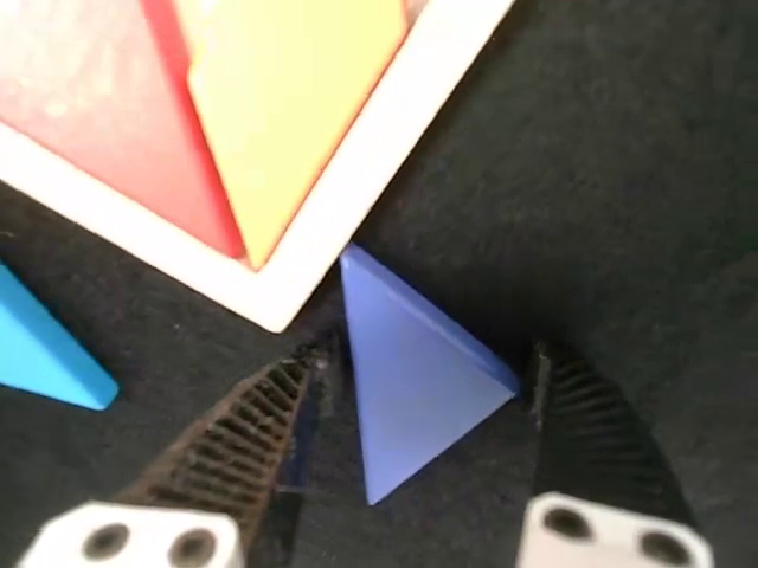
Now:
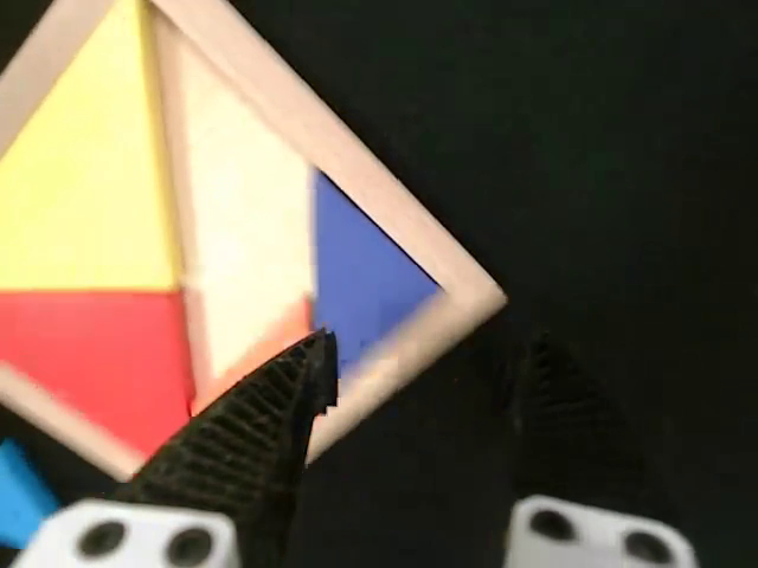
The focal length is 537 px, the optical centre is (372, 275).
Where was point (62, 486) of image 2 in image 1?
[58, 280]
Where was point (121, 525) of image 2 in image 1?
on the gripper
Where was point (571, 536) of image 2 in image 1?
on the gripper
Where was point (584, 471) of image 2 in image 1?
on the gripper
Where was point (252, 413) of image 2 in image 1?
on the gripper
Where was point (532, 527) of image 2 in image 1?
on the gripper
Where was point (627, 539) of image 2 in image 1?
on the gripper
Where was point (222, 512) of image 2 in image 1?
on the gripper
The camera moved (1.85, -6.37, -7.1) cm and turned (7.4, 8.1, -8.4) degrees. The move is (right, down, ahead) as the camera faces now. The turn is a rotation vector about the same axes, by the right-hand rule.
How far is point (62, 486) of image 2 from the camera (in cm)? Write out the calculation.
In image 1: (58, 280)
Lens distortion: small
Without the rotation = (58, 280) rotated by (-7.4, -8.1, 8.4) degrees = (-58, 297)
Disparity in y = 297 − 486 = -189 px
Pixels from centre = 297 − 275 = 22 px
Depth = (focal length × move down − pixels from centre × move ahead) / disparity = (537 × (-6.37) − 22 × (-7.1)) / (-189) = (-3420.69 − (-156.2)) / (-189) = -3264.49 / (-189) = 17.3 cm
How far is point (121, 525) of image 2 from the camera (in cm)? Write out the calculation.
In image 1: it moves with the camera, so can't triangulate
Depth by eye ≈ 7.5 cm
